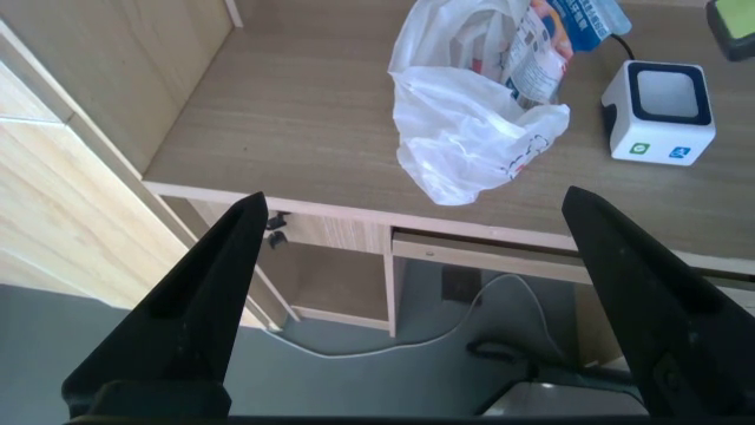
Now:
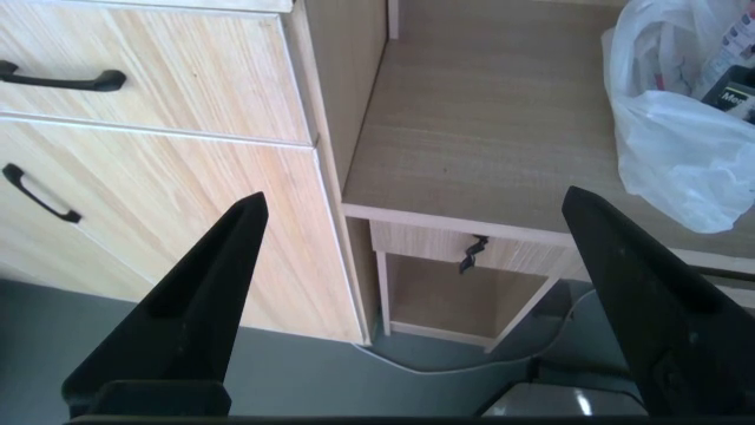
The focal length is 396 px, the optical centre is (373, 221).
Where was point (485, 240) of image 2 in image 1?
[284, 215]
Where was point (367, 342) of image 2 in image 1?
[274, 328]
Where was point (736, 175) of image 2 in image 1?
[470, 146]
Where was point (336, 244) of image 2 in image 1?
[160, 222]
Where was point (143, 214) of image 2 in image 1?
out of view
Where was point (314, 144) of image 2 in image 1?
[65, 121]
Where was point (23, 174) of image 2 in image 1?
out of view
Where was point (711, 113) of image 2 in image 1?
[453, 87]
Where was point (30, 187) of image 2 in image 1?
out of view
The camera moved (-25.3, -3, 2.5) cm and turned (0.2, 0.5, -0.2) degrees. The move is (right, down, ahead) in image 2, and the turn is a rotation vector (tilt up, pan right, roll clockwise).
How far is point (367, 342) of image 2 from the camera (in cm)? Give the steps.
Same point in image 1: (274, 328)
Lens distortion: small
With the camera's turn undone = (274, 328) rotated by (-0.2, -0.5, 0.2) degrees = (270, 329)
Disparity in x = 270 − 367 = -97 px
Pixels from centre = 270 − 373 = -103 px
Depth = (focal length × move right − pixels from centre × move ahead) ÷ disparity = (396 × (-25.3) − (-103) × 2.5) ÷ (-97) = (-10018.8 − (-257.5)) ÷ (-97) = -9761.3 ÷ (-97) = 100.6 cm
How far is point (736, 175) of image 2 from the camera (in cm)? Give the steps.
Same point in image 1: (470, 146)
Lens distortion: small
With the camera's turn undone = (470, 146) rotated by (-0.2, -0.5, 0.2) degrees = (467, 148)
Disparity in x = 467 − 736 = -269 px
Pixels from centre = 467 − 373 = 94 px
Depth = (focal length × move right − pixels from centre × move ahead) ÷ disparity = (396 × (-25.3) − 94 × 2.5) ÷ (-269) = (-10018.8 − 235) ÷ (-269) = -10253.8 ÷ (-269) = 38.1 cm
